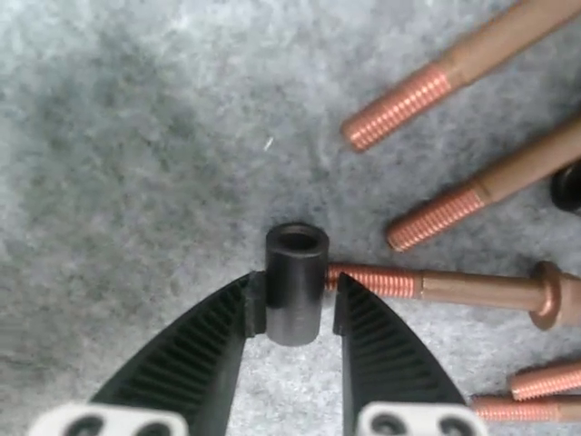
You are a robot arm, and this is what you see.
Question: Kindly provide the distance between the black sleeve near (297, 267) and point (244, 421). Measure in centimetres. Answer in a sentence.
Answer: The segment joining the black sleeve near (297, 267) and point (244, 421) has a length of 9.5 centimetres.

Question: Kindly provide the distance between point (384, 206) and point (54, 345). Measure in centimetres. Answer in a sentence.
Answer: The segment joining point (384, 206) and point (54, 345) has a length of 12.7 centimetres.

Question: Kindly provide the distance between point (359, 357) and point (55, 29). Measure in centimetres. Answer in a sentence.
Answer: The segment joining point (359, 357) and point (55, 29) has a length of 10.5 centimetres.

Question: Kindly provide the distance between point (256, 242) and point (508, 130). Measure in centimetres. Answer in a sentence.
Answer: The segment joining point (256, 242) and point (508, 130) has a length of 7.7 centimetres.

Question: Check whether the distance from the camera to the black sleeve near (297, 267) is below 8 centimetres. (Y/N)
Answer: N.

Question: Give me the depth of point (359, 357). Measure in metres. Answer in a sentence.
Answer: The estimated depth of point (359, 357) from the camera is 0.093 metres.

